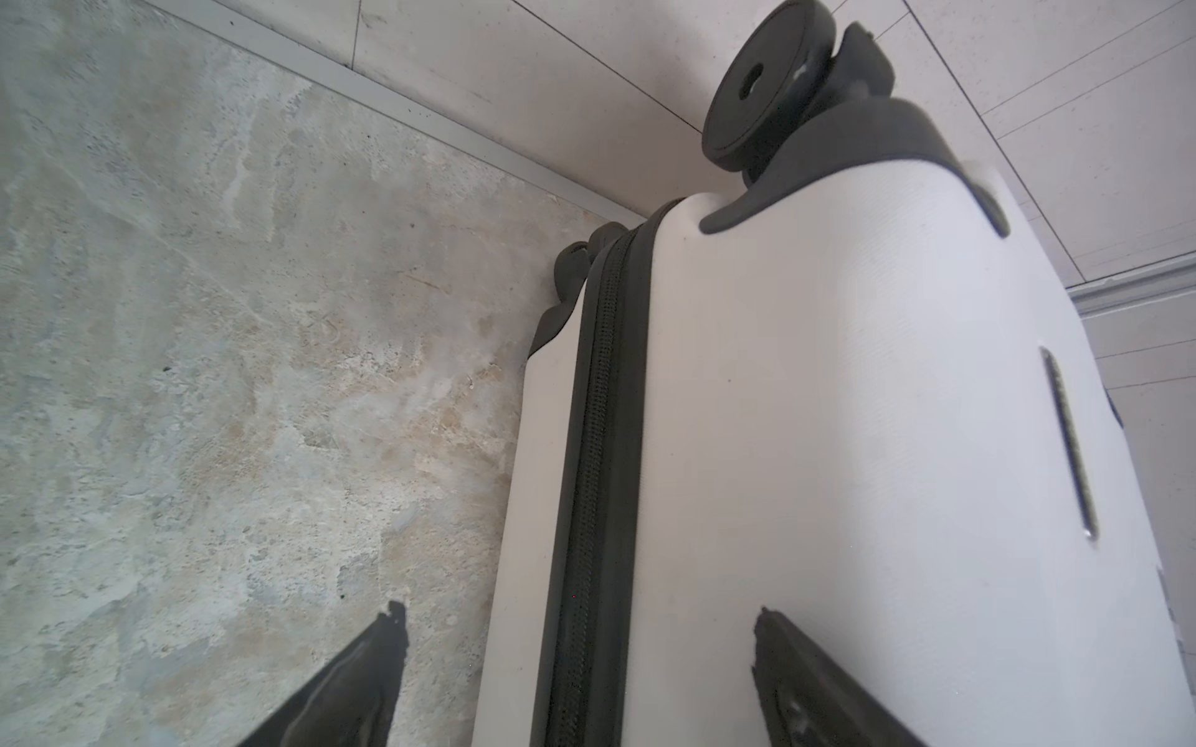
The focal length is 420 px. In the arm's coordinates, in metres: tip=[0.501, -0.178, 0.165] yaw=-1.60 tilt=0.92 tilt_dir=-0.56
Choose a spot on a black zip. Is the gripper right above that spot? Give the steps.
Black zip: pixel (591, 486)
Spot straight below the gripper: (409, 578)
Error right in the image ≈ 0.032 m
Error up in the image ≈ 0.035 m
Image right, in the arm's axes = (cos(yaw), sin(yaw)) = (cos(-1.60), sin(-1.60)) = (-0.029, -1.000)
Image up, in the arm's axes = (-sin(yaw), cos(yaw)) = (1.000, -0.029)
Move = error right * image right + error up * image up = 0.032 * (-0.029, -1.000) + 0.035 * (1.000, -0.029) = (0.034, -0.033) m
Goal = tip + move = (0.501, -0.178) + (0.034, -0.033) = (0.535, -0.211) m
Distance to move = sqrt(0.034^2 + (-0.033)^2) = 0.047 m
Lined up (within 0.02 m)? 0.047 >= 0.02, so no
